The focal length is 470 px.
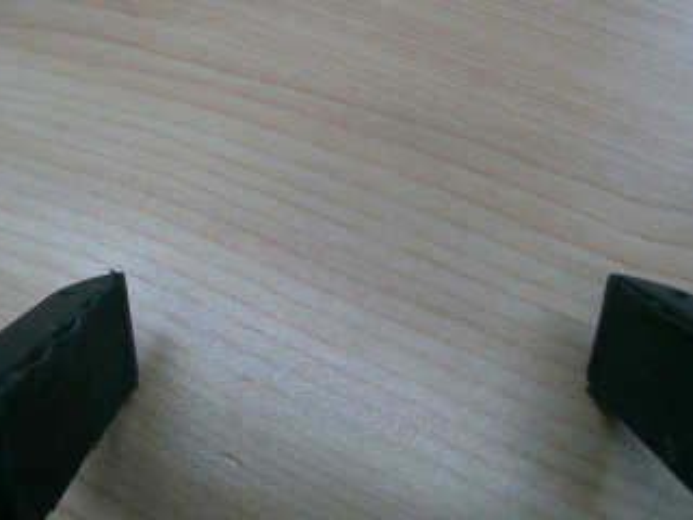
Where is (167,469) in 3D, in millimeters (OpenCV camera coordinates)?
(-34, 40, 87)

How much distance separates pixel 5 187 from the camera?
0.113 meters

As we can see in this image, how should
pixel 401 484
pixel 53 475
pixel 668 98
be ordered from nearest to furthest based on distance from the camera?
pixel 53 475 → pixel 401 484 → pixel 668 98

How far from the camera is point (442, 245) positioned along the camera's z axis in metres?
0.111

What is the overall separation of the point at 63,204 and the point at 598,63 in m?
0.151

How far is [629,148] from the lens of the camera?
126mm

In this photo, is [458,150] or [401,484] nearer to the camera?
[401,484]

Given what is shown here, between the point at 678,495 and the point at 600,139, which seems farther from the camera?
the point at 600,139

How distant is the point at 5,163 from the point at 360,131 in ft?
0.304

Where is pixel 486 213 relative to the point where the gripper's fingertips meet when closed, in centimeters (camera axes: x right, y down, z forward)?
(3.1, -1.8, 0.2)

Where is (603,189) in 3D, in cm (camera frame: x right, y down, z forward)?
(6.3, -1.7, 12.0)

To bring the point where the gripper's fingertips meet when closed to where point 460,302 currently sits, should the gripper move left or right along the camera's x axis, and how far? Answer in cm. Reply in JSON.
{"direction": "right", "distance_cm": 2.2}

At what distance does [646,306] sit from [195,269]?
86mm

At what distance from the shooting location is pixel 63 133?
12.1 cm

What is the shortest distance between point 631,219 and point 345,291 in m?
0.071

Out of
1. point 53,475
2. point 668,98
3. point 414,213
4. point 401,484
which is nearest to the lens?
point 53,475

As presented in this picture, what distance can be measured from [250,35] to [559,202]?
10.0 centimetres

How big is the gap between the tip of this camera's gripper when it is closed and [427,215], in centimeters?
2.4

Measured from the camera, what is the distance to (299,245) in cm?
10.9

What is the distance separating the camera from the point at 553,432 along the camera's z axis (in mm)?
93

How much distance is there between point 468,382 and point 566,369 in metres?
0.020

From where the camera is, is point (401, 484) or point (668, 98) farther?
point (668, 98)

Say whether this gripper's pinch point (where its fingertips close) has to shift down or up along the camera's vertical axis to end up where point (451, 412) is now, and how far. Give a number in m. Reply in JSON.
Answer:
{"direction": "down", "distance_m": 0.024}

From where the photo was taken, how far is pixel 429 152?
0.402 feet

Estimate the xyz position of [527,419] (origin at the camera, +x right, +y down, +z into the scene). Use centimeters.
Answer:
(3.5, 3.1, 9.4)

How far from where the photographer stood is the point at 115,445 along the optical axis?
0.088 metres

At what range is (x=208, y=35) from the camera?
14.0cm
